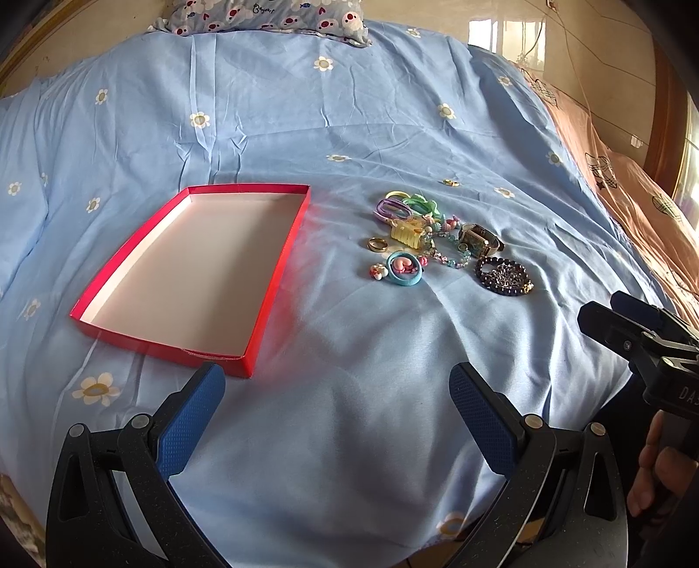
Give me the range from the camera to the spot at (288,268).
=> The picture puts the spot at (288,268) at a depth of 10.5 inches.
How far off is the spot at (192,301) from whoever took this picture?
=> Looking through the camera, the spot at (192,301) is about 9.2 inches away.
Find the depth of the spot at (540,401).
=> Measured from the camera, the spot at (540,401) is 5.8 inches away.
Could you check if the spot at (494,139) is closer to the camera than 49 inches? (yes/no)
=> yes
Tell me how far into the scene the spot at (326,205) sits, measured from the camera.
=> Seen from the camera, the spot at (326,205) lies at a depth of 14.4 inches.
